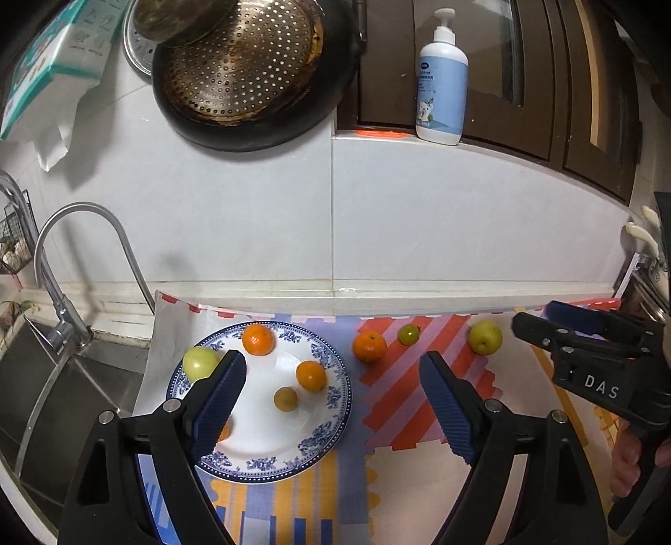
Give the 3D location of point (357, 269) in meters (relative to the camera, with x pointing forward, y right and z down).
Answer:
(0.344, 0.034, -0.021)

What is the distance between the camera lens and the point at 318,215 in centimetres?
29.8

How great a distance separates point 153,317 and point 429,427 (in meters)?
0.453

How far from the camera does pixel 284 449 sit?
0.213 metres

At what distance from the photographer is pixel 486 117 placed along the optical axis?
10.49 inches

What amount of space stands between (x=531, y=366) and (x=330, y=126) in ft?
1.365

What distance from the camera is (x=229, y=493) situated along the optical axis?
0.171 meters

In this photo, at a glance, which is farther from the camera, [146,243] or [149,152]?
[146,243]

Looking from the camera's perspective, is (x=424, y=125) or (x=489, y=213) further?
(x=489, y=213)

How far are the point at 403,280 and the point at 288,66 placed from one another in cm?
30.1

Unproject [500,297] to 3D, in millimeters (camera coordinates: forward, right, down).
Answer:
(352, 273, 21)

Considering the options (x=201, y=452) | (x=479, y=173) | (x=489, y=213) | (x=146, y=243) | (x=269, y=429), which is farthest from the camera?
(x=146, y=243)

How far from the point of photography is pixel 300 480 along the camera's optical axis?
192 millimetres

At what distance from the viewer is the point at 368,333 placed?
0.308 metres

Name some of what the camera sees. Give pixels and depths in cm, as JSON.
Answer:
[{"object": "green apple", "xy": [485, 338], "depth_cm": 29.0}, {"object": "tangerine", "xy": [369, 346], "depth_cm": 29.8}, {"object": "striped mat", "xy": [403, 390], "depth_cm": 27.8}, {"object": "soap bottle", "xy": [442, 84], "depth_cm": 20.3}, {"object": "small green fruit", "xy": [408, 334], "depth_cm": 32.4}, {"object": "blue-and-white plate", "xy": [335, 402], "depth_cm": 25.7}]

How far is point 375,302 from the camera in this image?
0.358 metres

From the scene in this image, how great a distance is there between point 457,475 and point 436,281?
0.862ft

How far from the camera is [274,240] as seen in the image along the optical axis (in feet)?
1.044
